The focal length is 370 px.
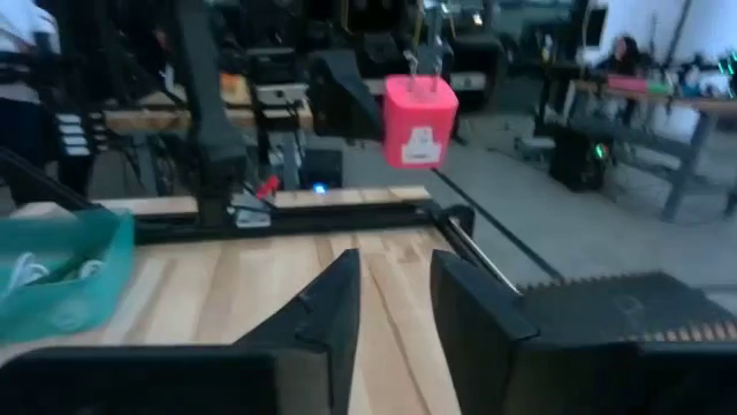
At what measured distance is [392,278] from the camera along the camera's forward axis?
50.9 centimetres

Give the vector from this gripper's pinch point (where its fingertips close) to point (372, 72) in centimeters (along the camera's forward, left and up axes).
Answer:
(15.9, 0.6, 11.3)

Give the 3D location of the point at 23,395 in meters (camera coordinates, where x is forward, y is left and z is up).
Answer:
(0.034, 0.031, -0.017)

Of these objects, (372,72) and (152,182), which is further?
(152,182)

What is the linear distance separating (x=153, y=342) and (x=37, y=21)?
1754 millimetres

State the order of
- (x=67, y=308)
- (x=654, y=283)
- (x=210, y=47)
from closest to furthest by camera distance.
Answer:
(x=67, y=308) < (x=210, y=47) < (x=654, y=283)

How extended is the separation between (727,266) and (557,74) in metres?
2.280

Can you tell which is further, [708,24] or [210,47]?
[708,24]

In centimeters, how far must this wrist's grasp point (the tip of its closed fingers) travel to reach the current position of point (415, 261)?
45.0

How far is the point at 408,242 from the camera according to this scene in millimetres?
600

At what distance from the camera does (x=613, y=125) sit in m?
3.110

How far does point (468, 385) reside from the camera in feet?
0.264

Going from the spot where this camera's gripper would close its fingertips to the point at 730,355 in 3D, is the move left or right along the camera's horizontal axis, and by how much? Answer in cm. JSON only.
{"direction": "right", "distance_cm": 2.4}

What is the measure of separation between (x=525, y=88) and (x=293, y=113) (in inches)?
197.16

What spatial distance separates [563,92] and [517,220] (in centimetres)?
195.0

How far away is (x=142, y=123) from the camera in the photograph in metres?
1.440

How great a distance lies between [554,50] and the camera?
146.08 inches

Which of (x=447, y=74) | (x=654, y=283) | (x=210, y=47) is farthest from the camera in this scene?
(x=654, y=283)

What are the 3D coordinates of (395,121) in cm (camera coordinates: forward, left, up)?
(18.5, -1.4, 4.1)

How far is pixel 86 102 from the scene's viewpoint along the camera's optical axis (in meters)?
1.560

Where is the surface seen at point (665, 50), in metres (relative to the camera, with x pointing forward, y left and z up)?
(3.415, -2.754, 1.421)

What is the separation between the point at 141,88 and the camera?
1642mm

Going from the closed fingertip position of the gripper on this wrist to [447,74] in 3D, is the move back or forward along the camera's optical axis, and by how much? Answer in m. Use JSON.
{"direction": "forward", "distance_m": 0.150}

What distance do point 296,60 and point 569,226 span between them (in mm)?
2665

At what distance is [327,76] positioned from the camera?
0.789ft

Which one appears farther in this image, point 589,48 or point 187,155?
point 589,48

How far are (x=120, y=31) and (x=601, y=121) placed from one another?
3.505m
